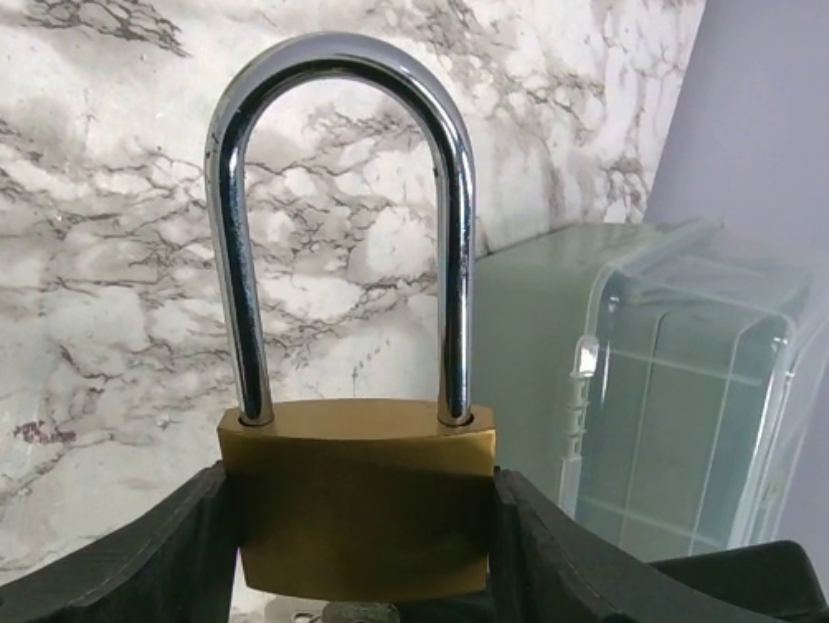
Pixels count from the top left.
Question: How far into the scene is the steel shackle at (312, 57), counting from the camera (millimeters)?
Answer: The steel shackle at (312, 57) sits about 99 millimeters away.

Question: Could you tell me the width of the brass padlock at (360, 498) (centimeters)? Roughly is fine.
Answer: 5 centimeters, roughly.

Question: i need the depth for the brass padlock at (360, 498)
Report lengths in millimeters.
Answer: That's 135 millimeters.

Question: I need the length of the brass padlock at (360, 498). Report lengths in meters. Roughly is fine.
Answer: Approximately 0.11 meters.

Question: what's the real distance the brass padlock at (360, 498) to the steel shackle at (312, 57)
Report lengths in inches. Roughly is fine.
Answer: Estimated: 3 inches.

